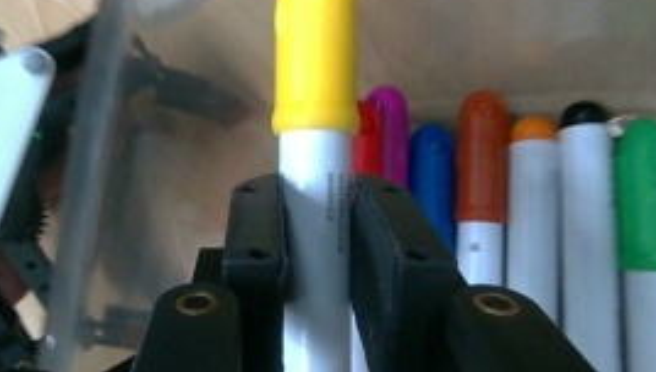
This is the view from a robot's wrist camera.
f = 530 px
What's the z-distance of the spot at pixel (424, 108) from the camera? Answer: That's 218 mm.
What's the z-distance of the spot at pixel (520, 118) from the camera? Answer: That's 206 mm.
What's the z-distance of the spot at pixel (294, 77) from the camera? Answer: That's 100 mm.
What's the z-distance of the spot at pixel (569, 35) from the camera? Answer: That's 206 mm.
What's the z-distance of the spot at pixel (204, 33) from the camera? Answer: That's 261 mm.
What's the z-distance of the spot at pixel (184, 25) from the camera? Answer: That's 266 mm.
